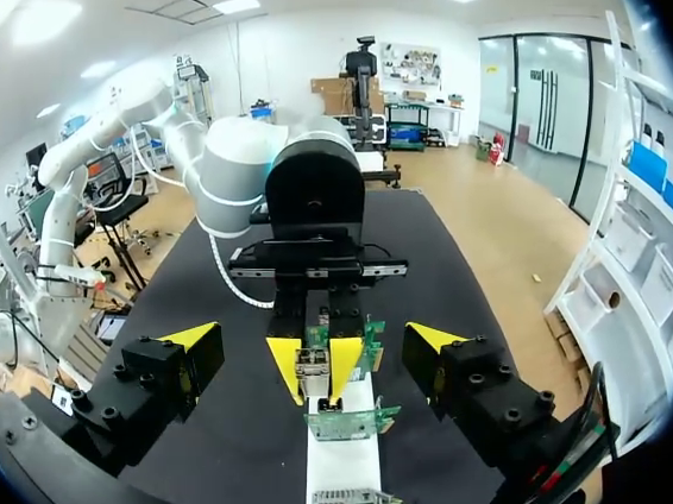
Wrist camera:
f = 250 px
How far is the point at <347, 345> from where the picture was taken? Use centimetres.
14.3 cm from the camera.

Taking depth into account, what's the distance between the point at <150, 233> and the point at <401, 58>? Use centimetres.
Best guess: 405.7 cm.

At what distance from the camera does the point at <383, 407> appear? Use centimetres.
Estimated at 26.4 cm.

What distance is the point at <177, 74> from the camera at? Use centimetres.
260.5 cm.

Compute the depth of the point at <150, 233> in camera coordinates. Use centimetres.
Roughly 201.7 cm from the viewpoint.

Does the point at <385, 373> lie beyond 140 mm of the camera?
yep

